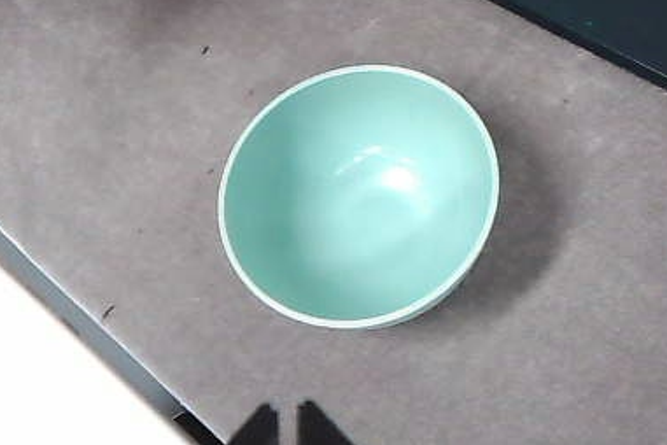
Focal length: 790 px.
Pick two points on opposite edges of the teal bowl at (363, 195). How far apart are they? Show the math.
Real span ~ 12.0 cm
Opposite edges: (217, 197), (499, 197)
Span in pixels = 499 - 217 = 282 px
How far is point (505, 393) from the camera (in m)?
0.34
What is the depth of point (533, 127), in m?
0.38
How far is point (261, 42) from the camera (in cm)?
43.9
